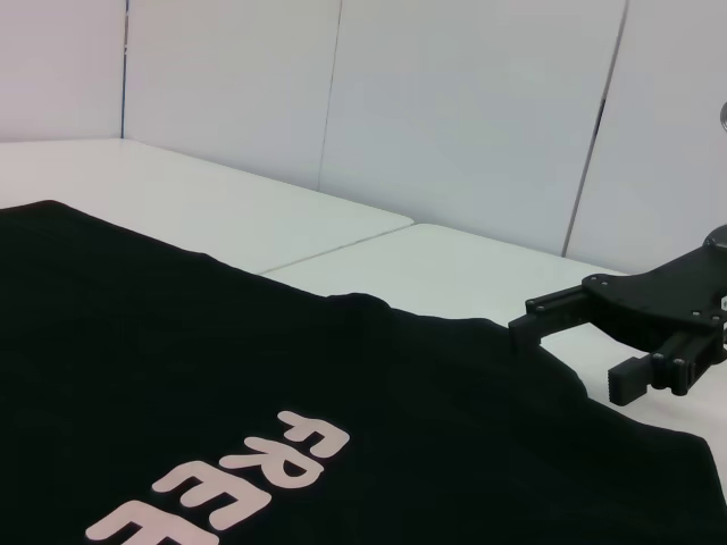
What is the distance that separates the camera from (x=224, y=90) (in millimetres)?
1019

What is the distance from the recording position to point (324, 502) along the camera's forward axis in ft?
1.087

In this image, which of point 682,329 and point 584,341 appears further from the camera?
point 584,341

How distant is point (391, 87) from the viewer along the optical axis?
0.910 metres

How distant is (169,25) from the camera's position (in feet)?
3.378

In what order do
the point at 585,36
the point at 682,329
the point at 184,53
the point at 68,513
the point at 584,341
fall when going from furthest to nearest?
the point at 184,53
the point at 585,36
the point at 584,341
the point at 682,329
the point at 68,513

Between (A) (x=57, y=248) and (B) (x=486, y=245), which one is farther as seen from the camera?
(B) (x=486, y=245)

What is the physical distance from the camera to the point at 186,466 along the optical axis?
0.344m

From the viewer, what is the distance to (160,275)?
0.586 meters

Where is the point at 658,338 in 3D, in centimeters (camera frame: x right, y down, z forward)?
(17.6, 3.7, 40.7)

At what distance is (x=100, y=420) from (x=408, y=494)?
167 millimetres

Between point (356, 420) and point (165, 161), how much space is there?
715 mm

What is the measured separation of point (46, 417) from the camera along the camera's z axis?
1.207 feet

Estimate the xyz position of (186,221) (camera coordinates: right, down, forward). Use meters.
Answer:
(-0.184, -0.059, 0.754)

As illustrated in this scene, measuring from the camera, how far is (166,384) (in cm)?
41.8

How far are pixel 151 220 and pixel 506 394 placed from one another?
0.440m

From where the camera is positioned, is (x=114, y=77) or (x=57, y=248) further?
(x=114, y=77)

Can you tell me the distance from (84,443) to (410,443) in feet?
0.566

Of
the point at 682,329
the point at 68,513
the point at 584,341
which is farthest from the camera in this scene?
the point at 584,341

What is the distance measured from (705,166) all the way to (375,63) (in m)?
0.418

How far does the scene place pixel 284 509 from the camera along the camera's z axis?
32.2 centimetres

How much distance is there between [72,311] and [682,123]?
0.660 m

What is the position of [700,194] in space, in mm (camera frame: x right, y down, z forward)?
(387, -92, 787)
